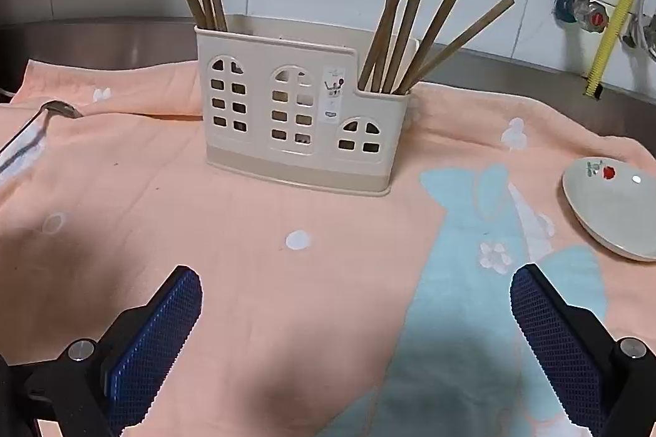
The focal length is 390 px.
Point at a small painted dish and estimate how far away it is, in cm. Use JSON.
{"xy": [626, 208], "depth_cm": 38.4}
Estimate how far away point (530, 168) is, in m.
0.442
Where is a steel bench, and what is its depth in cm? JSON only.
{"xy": [593, 105], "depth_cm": 43.8}
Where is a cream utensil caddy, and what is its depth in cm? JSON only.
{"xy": [295, 111], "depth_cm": 32.7}
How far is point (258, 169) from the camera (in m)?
0.368
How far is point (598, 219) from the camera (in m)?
0.367
